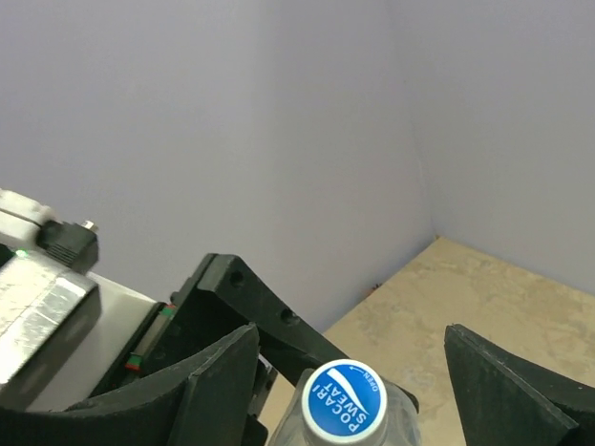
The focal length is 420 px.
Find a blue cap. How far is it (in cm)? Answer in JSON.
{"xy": [344, 406], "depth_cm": 13.5}
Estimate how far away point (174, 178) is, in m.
0.649
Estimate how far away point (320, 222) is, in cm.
83.7
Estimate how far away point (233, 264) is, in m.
0.188
